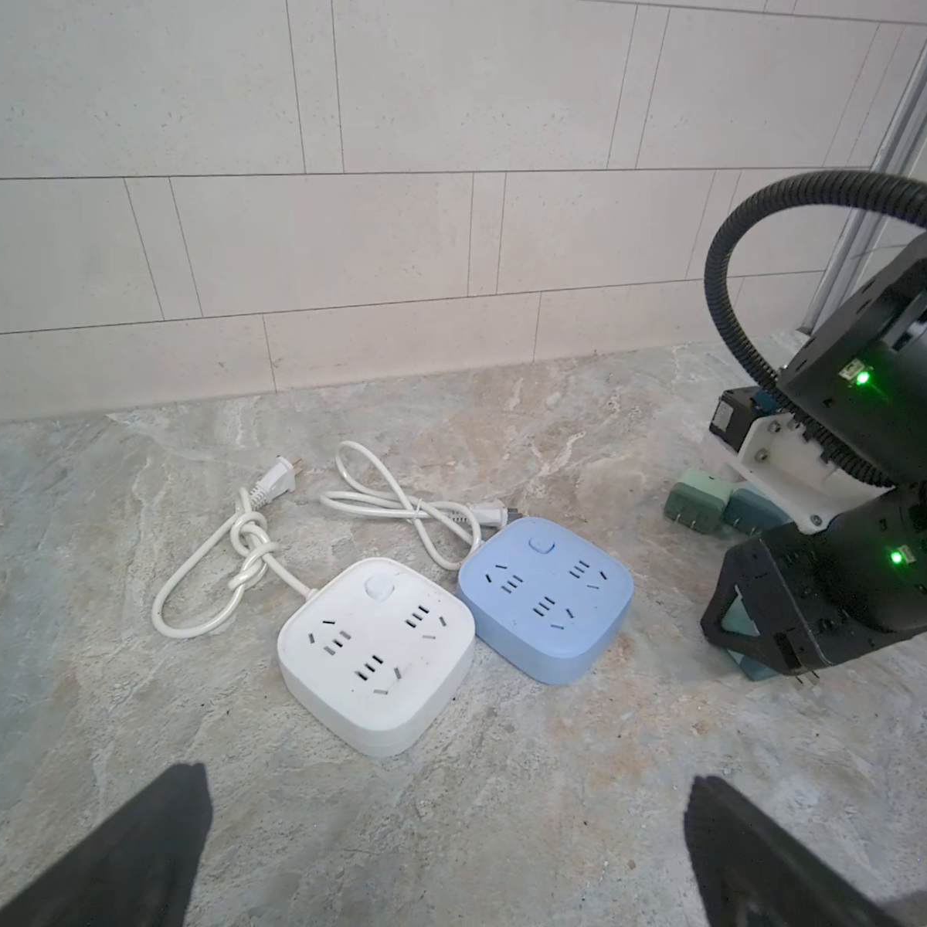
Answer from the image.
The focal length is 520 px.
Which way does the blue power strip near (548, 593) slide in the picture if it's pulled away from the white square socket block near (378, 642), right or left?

right

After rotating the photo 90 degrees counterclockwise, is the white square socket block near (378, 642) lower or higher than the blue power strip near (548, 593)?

lower

